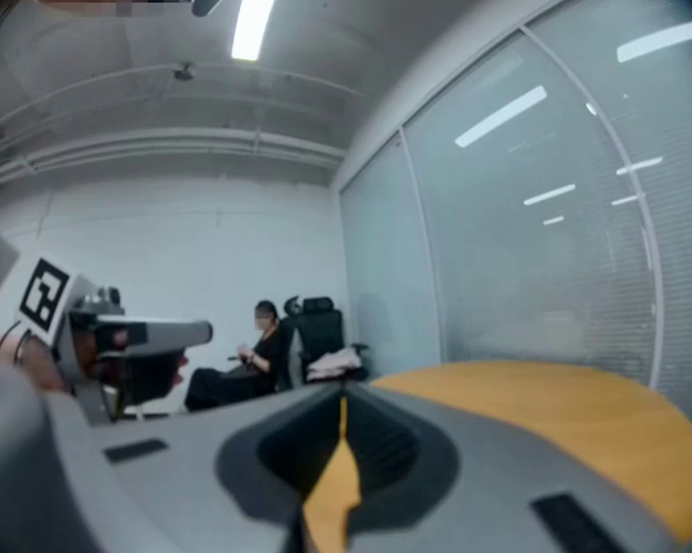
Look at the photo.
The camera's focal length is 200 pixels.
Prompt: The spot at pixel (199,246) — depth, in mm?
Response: I'd estimate 1807 millimeters.

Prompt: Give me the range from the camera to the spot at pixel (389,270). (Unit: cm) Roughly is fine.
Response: Maybe 160 centimeters.

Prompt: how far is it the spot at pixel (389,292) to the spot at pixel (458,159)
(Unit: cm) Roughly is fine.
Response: Roughly 106 centimeters.

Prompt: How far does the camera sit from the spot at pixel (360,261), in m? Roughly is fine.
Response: About 1.98 meters from the camera.

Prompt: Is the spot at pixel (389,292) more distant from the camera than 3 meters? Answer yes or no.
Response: No

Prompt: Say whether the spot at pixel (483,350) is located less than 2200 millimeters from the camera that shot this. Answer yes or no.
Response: Yes

